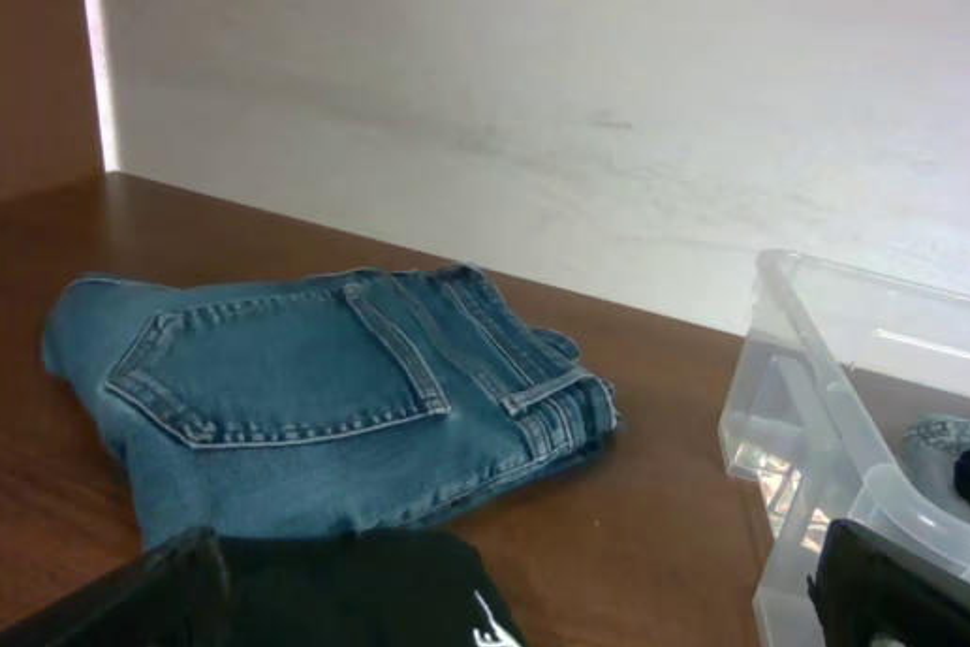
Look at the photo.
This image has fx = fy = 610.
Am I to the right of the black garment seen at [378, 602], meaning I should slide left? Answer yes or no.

yes

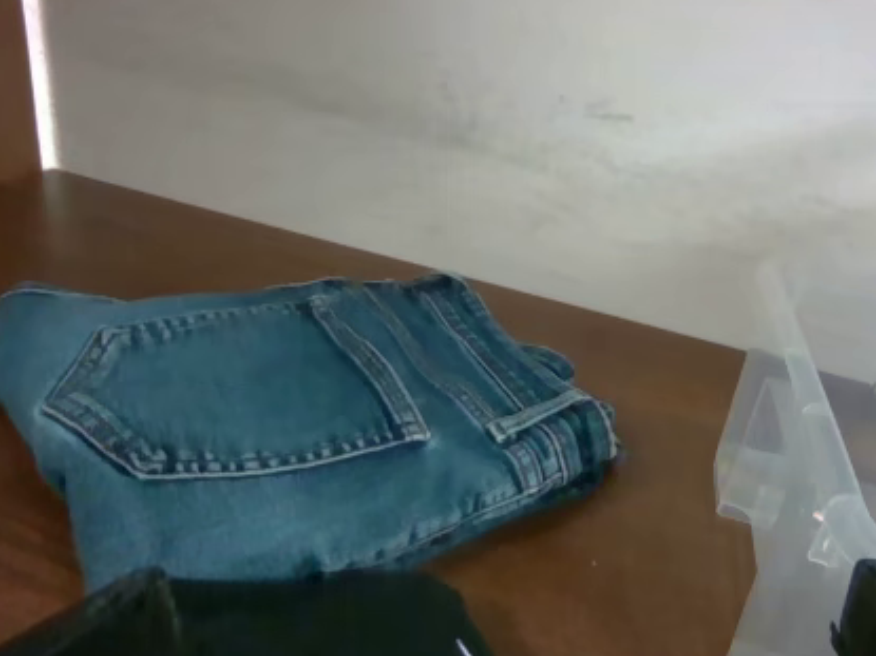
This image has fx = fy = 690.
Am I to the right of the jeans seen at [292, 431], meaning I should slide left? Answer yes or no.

yes

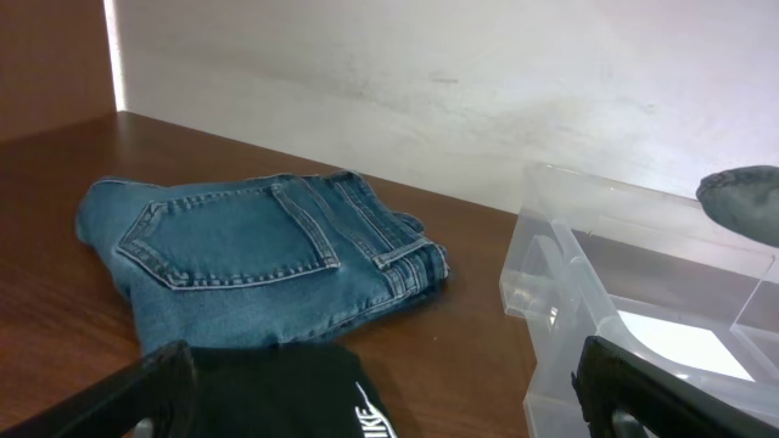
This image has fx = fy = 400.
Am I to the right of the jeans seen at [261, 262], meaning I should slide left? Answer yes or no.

yes

